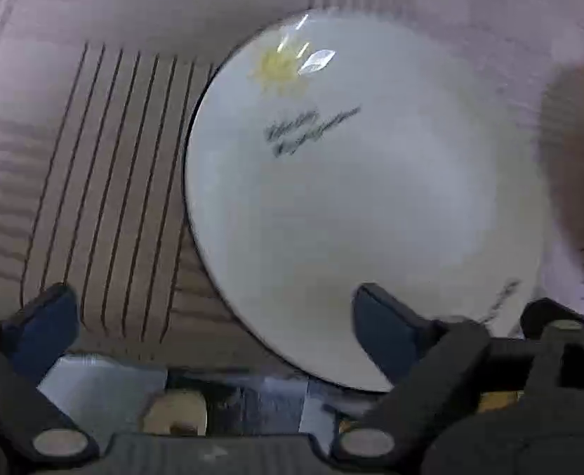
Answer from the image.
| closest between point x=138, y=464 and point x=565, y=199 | Point x=138, y=464. |
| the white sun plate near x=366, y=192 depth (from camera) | 11.2 inches. |
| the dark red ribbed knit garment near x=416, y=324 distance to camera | Can't see any dark red ribbed knit garment. |
